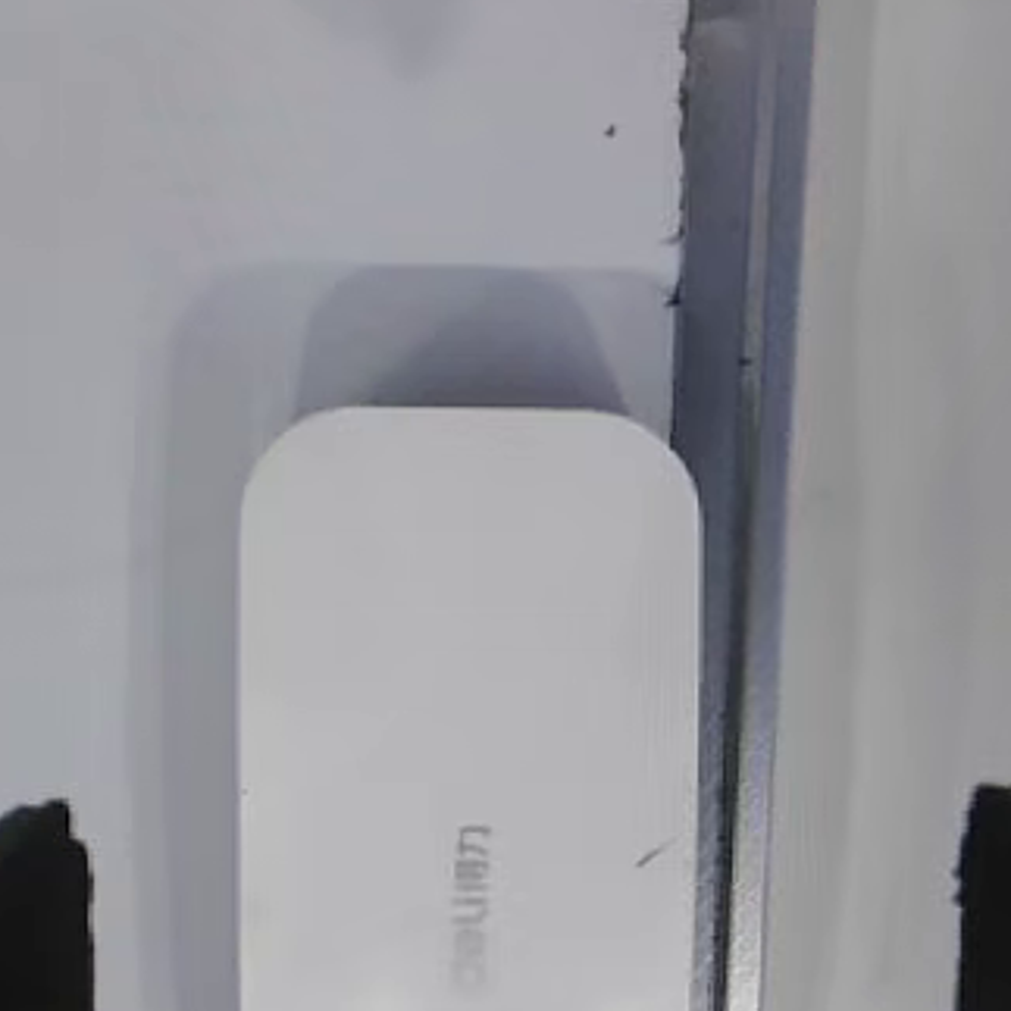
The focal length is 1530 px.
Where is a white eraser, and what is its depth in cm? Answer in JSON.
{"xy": [471, 577], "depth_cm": 20.5}
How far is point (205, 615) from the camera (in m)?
0.233
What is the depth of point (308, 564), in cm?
20.4
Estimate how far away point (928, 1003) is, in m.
0.254
